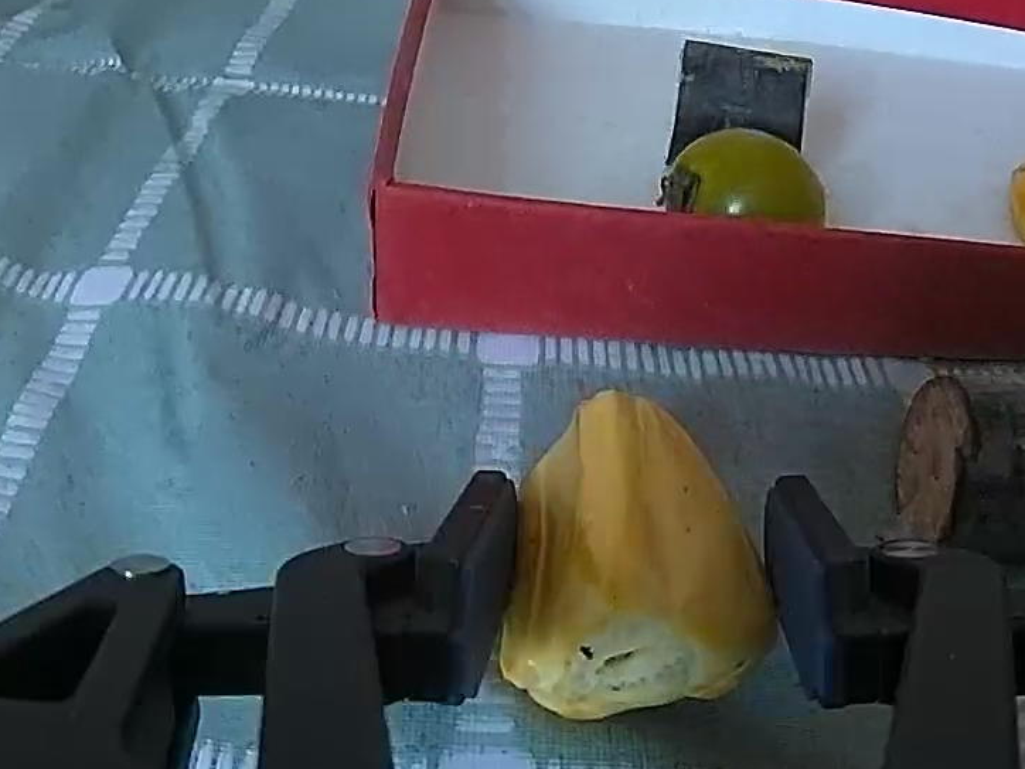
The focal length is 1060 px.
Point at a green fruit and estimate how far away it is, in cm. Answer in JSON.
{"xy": [725, 173], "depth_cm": 22.8}
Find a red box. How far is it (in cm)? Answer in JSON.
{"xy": [521, 147], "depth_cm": 28.5}
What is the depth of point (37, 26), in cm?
31.1
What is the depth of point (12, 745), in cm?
6.0
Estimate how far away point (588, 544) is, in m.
0.127
